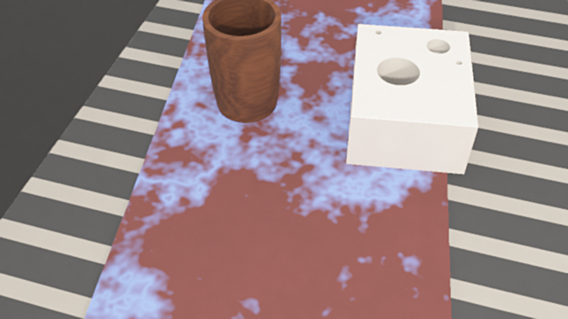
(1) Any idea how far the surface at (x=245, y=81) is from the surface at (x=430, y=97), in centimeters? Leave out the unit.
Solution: 13.9
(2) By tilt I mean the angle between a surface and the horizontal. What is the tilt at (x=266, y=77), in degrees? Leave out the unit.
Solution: 88
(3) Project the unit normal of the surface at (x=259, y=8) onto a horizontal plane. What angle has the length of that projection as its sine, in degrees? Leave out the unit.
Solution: 90
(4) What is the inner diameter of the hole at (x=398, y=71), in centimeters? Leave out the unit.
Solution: 3.3
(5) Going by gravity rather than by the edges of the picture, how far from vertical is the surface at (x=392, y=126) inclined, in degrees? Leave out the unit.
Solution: 0
